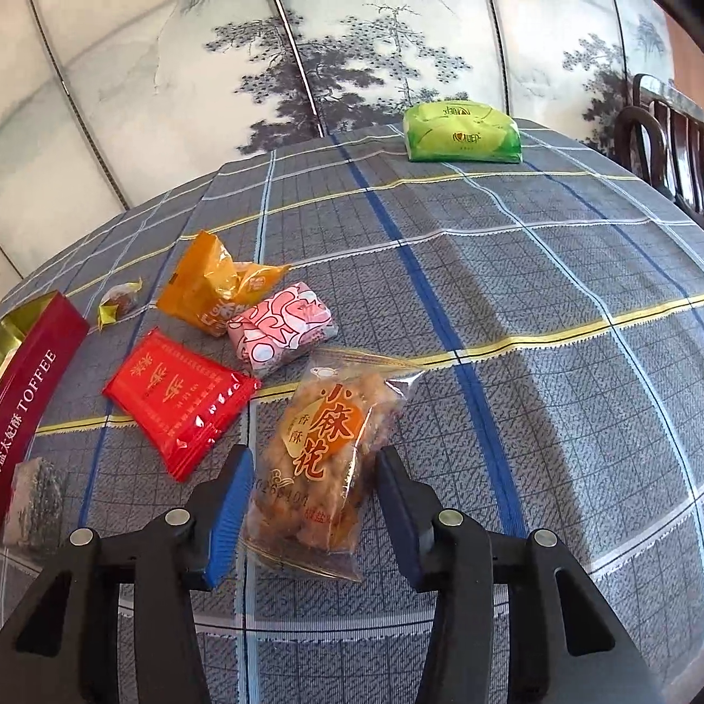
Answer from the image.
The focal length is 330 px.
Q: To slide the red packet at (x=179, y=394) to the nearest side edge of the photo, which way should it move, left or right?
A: left
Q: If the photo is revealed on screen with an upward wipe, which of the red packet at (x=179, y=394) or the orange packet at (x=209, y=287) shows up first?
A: the red packet
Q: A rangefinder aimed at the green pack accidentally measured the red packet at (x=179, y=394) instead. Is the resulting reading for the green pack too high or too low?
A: too low
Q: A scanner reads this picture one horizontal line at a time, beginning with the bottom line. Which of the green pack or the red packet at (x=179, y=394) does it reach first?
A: the red packet
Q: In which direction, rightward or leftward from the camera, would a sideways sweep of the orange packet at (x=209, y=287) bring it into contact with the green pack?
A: rightward
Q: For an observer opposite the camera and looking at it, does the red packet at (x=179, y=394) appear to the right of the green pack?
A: yes
